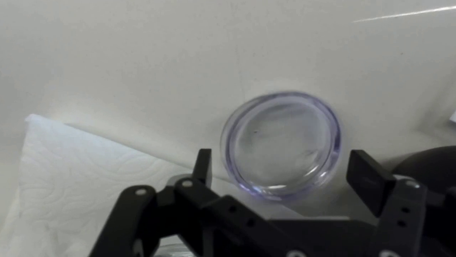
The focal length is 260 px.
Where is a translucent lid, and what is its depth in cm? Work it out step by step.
Position in the image: (280, 142)
Opposite edges: (224, 164), (338, 124)
Apparent size = √((338 − 224)² + (164 − 124)²) = 121 px
Physical size ≈ 8.4 cm
Distance = focal length × physical size ÷ apparent size = 260 × 8.4 ÷ 121 = 18.0 cm
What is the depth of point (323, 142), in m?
0.184
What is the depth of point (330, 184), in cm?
19.5
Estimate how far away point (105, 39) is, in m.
0.161
